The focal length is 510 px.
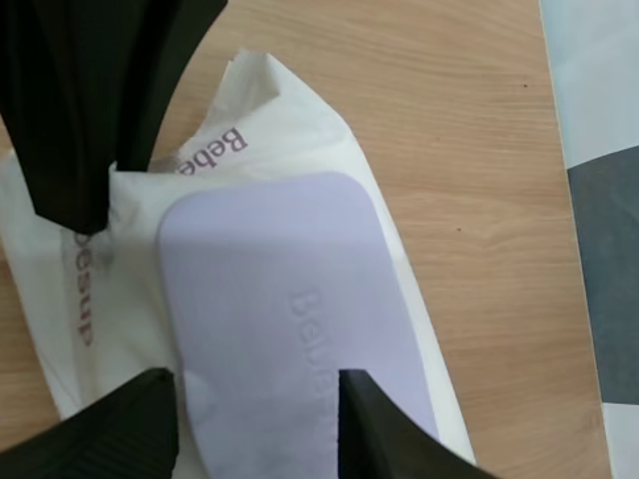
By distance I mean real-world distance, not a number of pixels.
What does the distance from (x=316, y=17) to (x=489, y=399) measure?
0.728 feet

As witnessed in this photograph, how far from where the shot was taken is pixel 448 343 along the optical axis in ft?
0.878

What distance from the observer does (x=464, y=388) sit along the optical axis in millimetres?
267

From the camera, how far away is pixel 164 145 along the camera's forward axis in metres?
0.213

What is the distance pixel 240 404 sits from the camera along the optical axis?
13.2 cm

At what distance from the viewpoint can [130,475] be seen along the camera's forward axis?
0.088 metres

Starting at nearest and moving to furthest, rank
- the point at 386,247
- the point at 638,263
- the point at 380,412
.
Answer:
the point at 380,412, the point at 386,247, the point at 638,263

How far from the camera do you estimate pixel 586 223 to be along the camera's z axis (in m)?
0.337

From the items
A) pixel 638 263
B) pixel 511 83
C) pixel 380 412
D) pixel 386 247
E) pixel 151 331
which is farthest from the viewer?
pixel 511 83

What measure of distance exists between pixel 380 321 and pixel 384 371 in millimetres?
15

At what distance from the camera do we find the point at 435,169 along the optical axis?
11.28 inches

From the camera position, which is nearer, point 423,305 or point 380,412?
point 380,412

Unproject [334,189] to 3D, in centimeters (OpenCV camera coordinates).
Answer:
(0.5, -1.5, 15.5)

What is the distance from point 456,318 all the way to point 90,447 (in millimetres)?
226

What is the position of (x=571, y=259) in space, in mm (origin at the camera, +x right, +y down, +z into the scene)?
(164, 13, 333)

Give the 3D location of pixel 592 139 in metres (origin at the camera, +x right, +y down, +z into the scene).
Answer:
(0.179, -0.066, 0.335)

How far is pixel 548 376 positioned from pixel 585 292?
0.070 m

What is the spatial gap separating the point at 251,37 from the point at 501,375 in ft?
0.723

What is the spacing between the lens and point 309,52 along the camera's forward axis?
0.849 feet

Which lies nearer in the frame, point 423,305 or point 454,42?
point 423,305

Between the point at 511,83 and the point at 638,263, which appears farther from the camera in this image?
the point at 511,83

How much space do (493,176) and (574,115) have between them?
9.0cm

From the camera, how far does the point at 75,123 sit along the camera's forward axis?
114mm
